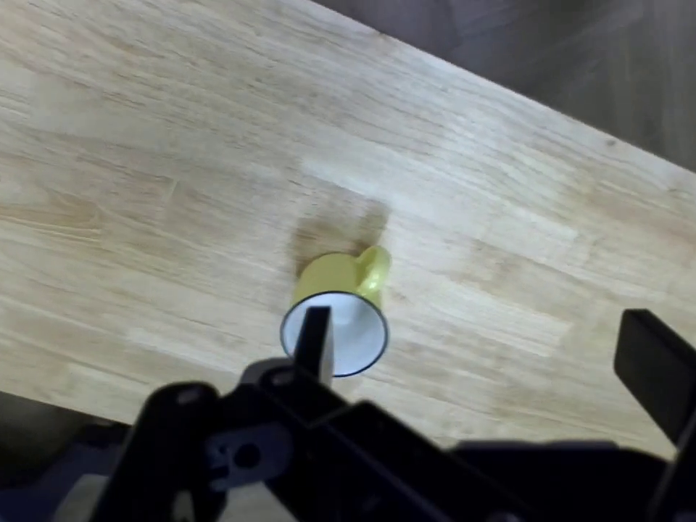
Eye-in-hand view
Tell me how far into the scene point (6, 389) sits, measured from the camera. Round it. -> About 63 cm.
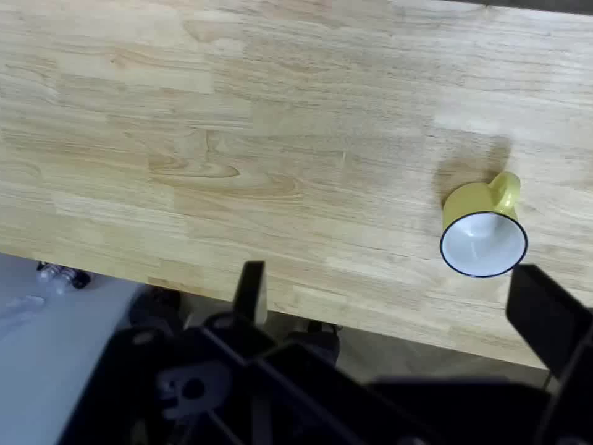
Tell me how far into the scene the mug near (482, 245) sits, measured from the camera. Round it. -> About 57 cm.
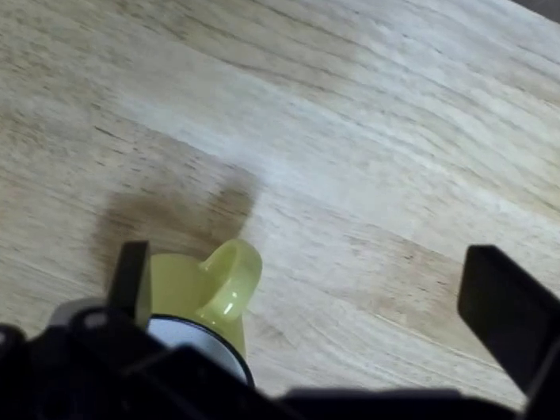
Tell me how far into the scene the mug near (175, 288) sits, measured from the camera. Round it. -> About 30 cm.
